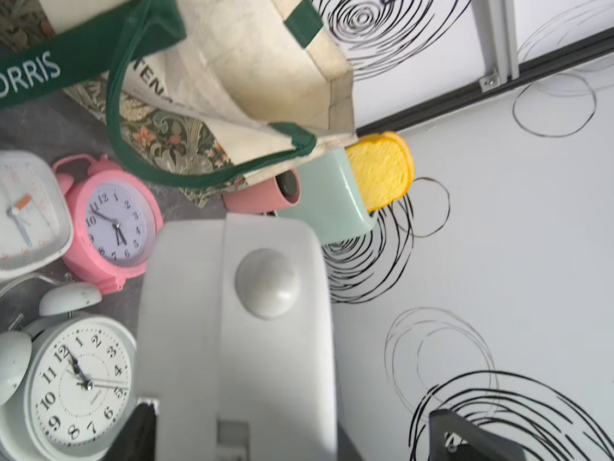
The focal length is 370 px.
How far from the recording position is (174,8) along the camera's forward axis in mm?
218

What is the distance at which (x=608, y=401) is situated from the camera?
0.678 m

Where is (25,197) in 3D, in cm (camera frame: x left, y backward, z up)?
(22.9, -25.7, 2.4)

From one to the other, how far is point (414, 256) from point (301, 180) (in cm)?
33.9

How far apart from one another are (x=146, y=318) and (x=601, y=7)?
0.872 meters

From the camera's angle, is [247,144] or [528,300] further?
[528,300]

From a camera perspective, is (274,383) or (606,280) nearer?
(274,383)

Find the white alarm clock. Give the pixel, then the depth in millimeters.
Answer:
[239, 359], 69 millimeters

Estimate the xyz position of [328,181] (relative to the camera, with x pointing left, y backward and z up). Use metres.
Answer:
(-0.029, -0.612, 0.076)

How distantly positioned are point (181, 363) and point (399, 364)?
0.802 m

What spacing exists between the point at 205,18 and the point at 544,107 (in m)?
0.687

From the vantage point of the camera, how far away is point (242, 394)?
68mm

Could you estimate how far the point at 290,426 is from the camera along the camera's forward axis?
6.8 cm

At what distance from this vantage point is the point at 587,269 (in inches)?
28.23

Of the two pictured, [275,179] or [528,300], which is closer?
[275,179]

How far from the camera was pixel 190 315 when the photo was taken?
0.071m

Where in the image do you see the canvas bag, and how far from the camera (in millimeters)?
[222,19], 375 millimeters

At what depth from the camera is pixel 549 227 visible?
2.455ft

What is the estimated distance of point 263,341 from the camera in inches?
2.77
